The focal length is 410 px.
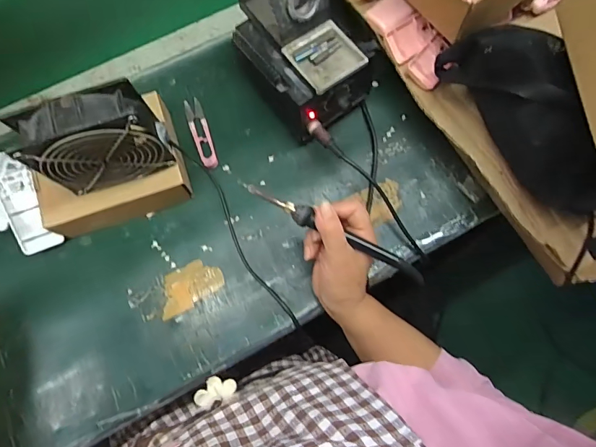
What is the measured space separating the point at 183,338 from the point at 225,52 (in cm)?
38.3

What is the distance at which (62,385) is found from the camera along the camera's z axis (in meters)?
0.46

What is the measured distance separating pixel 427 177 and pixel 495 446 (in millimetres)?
335

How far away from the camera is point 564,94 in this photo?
1.380 feet

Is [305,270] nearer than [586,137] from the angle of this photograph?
No

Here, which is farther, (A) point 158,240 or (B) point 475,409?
(A) point 158,240

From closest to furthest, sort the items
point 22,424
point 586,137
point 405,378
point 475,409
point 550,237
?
point 475,409 → point 405,378 → point 586,137 → point 22,424 → point 550,237

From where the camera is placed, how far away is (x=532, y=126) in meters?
0.45

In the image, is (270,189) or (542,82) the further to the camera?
(270,189)

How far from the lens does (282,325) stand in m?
0.48

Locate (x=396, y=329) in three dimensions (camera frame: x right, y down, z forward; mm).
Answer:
(108, 116, 451)

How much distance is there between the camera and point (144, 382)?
0.47 meters

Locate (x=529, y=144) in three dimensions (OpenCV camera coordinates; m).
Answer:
(0.266, -0.090, 0.472)

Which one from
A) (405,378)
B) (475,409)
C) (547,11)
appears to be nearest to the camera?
(475,409)

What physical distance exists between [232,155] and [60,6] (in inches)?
15.60

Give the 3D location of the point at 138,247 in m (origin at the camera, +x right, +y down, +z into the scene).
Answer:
(-0.196, 0.029, 0.504)

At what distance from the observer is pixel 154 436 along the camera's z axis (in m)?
0.51

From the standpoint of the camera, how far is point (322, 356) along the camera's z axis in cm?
62.9

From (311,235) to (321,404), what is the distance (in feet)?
0.56

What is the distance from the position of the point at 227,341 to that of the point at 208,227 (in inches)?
5.45

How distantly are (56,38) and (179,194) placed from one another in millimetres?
388

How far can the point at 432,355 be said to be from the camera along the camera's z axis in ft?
1.48

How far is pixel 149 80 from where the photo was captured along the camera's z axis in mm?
560
